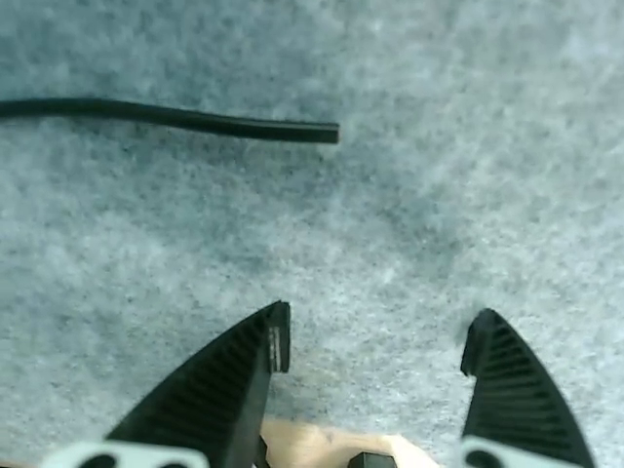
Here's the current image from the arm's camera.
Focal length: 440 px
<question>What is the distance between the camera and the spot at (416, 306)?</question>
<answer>Approximately 13.2 cm.</answer>
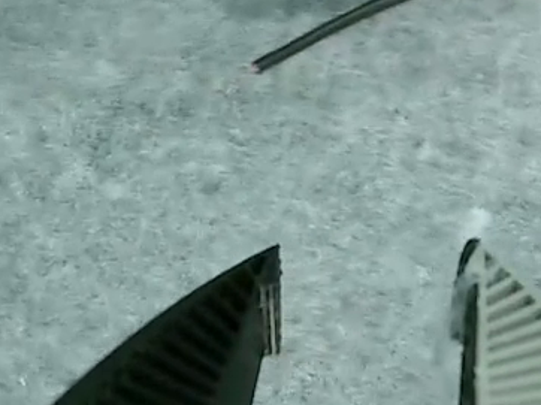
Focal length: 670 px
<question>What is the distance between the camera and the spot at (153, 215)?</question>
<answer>Approximately 20.9 cm.</answer>
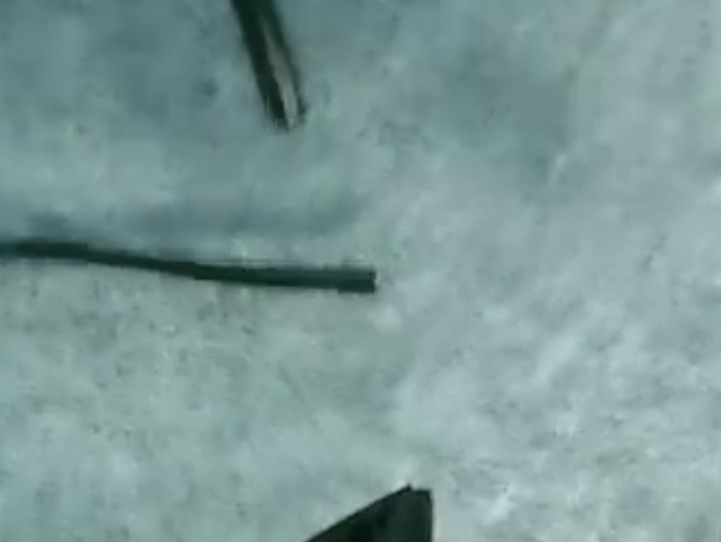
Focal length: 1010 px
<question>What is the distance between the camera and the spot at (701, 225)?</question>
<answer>Approximately 14.8 cm.</answer>
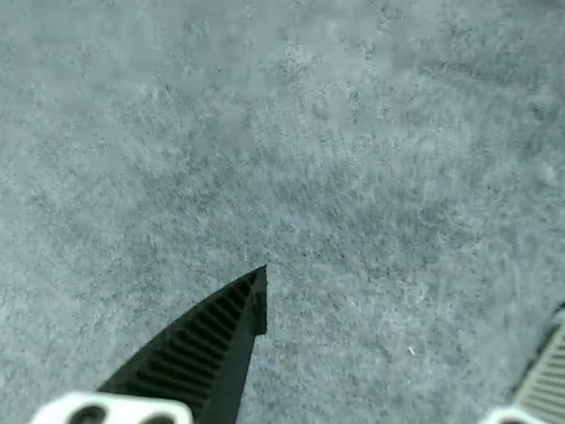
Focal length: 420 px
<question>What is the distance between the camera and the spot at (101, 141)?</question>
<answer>Approximately 22.0 cm.</answer>
